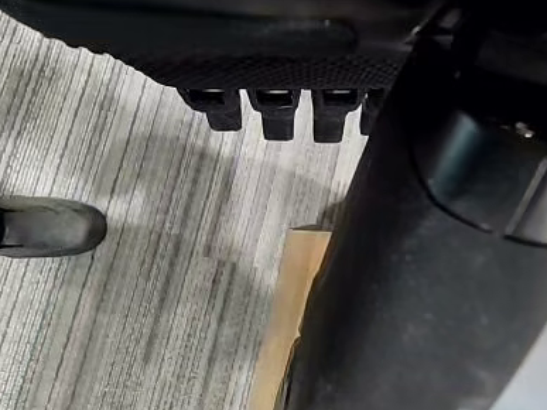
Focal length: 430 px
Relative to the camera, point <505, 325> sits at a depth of 0.06m.
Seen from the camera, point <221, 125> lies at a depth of 0.18m.
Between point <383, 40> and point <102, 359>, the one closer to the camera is point <383, 40>.
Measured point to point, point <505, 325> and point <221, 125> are 0.14m apart.
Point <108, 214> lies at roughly 0.55m from the camera.
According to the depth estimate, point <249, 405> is 0.62m from the camera.
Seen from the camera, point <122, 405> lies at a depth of 0.56m.
